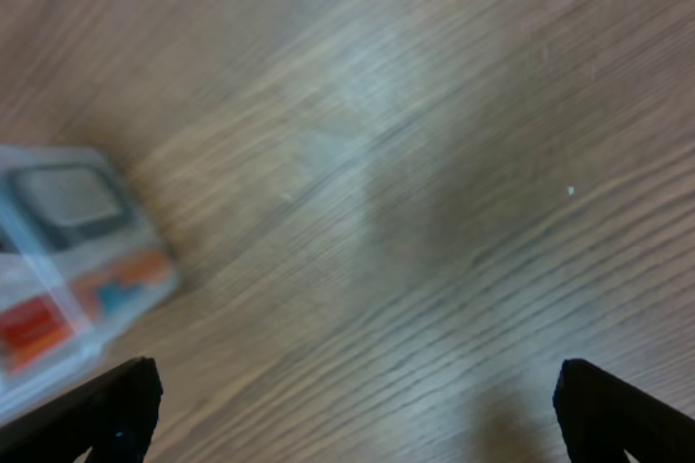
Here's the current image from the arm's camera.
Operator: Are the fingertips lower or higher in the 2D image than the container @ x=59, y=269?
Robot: In the 2D image, the fingertips appear lower than the container @ x=59, y=269.
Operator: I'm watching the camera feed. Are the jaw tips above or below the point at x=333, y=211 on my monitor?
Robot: The jaw tips appear below the point at x=333, y=211 in the image.
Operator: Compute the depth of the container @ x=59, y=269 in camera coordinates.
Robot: Roughly 8.2in.
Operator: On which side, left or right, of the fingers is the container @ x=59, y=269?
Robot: Going by the photo, left.
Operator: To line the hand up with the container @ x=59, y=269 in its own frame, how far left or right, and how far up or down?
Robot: Shift 5.8in left and 1.3in down.
